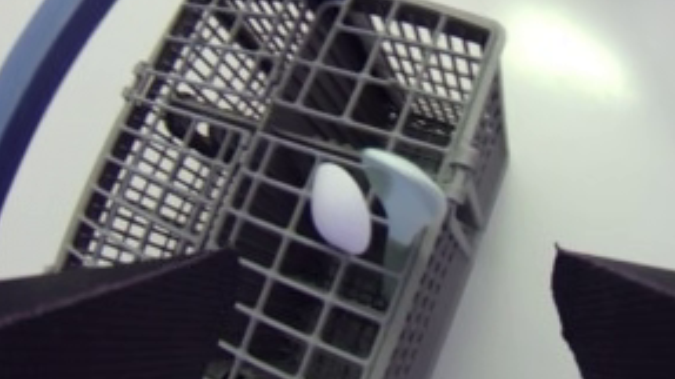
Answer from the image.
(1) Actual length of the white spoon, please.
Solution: 3 cm
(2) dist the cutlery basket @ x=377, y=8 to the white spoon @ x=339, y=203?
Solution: 9 cm
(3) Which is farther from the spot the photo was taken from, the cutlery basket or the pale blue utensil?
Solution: The cutlery basket
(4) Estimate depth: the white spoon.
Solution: 14 cm
